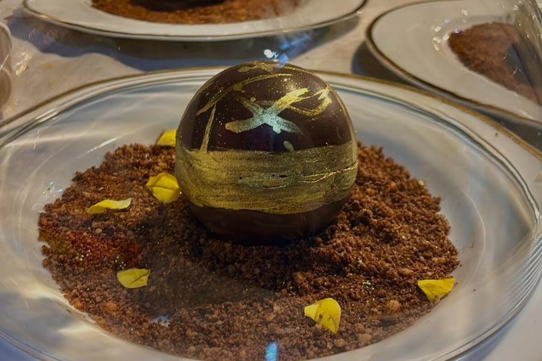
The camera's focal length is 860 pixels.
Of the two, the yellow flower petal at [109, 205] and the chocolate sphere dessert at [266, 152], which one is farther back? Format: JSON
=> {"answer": "yellow flower petal"}
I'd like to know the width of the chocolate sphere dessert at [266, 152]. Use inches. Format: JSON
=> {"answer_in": 2.6}
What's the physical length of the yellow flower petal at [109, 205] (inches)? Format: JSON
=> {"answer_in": 0.7}
